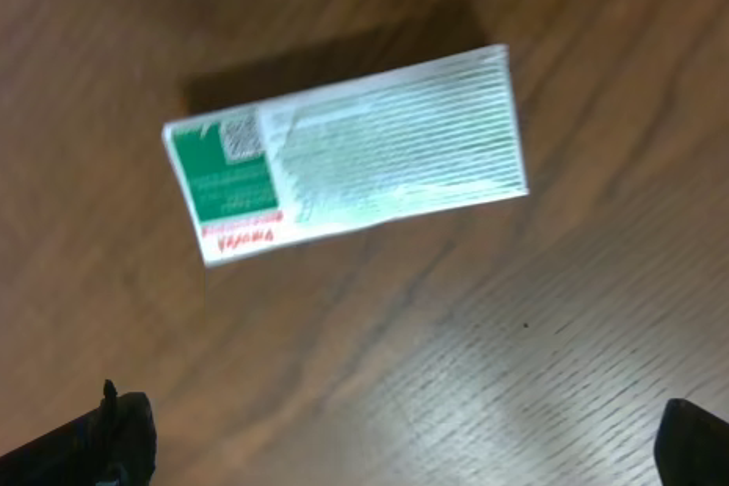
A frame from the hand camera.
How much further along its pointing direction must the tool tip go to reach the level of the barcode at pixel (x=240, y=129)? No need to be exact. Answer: 10 centimetres in the pointing direction.
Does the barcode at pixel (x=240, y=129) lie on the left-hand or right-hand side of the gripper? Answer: Easy: left.
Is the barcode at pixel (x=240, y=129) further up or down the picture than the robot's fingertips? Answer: The barcode at pixel (x=240, y=129) is further up in the picture.
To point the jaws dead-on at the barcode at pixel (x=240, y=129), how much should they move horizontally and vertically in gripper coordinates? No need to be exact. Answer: Move 6 centimetres to the left and 4 centimetres up.
